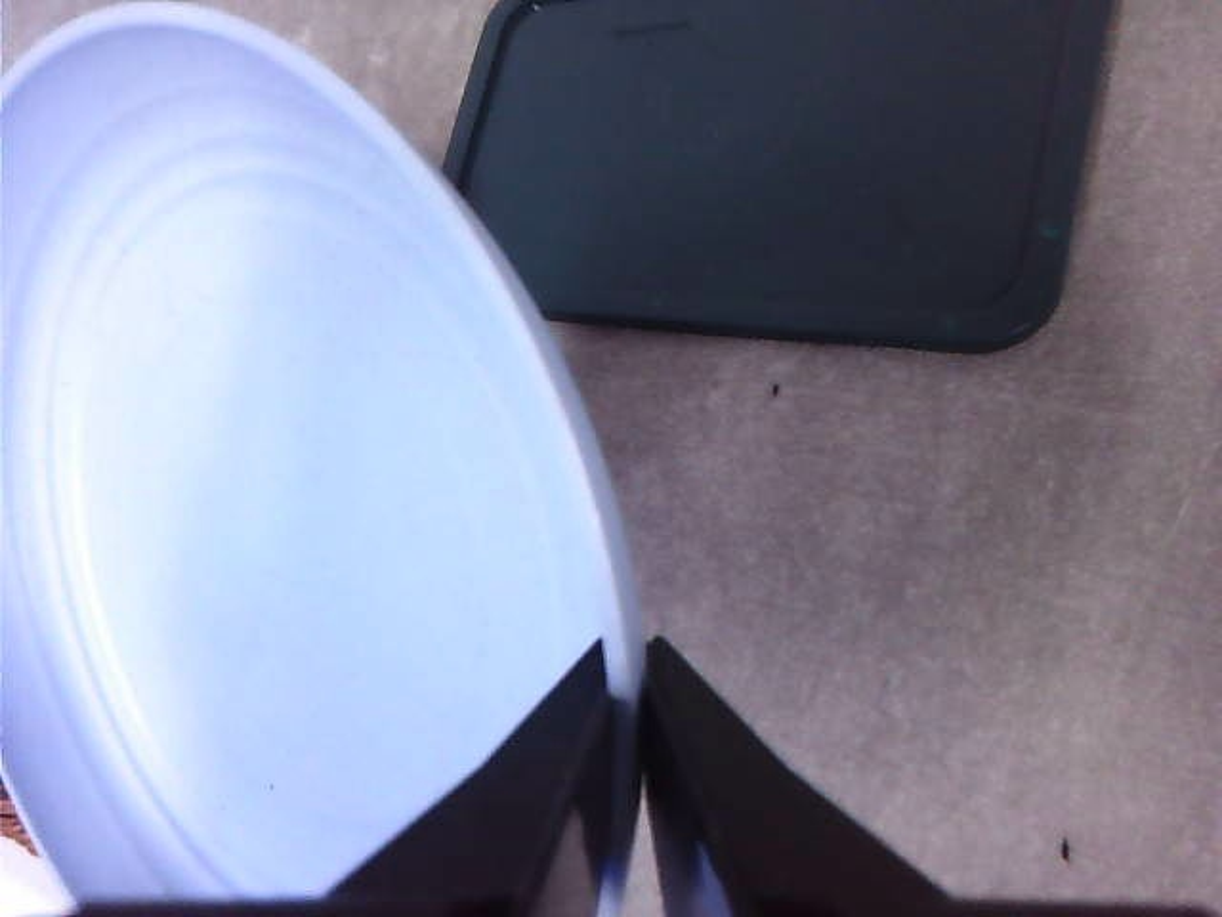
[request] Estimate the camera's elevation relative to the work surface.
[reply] The lens's height over the work surface is 0.285 metres.
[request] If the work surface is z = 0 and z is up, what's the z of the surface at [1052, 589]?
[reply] The surface at [1052, 589] is 0.000 metres above the work surface.
